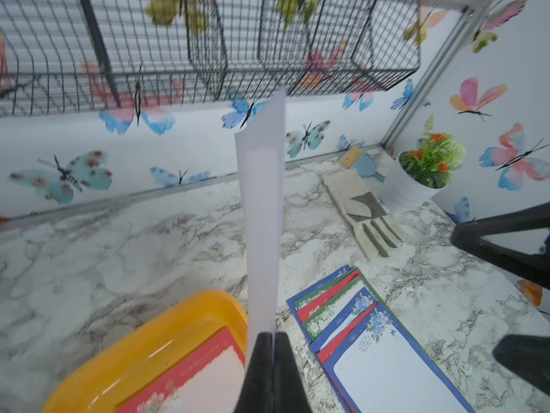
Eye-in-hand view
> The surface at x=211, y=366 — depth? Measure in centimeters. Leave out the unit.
34.5
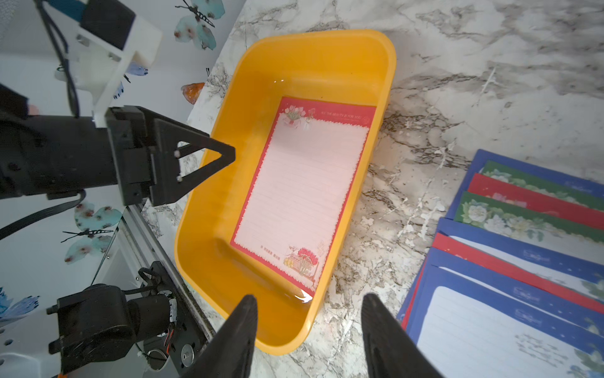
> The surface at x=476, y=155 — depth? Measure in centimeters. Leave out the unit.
23.0
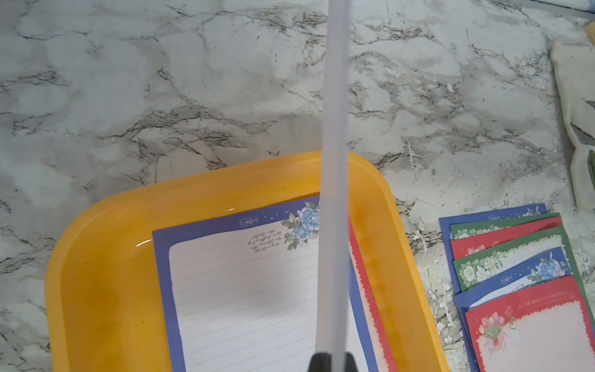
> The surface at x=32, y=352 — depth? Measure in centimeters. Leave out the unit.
26.1
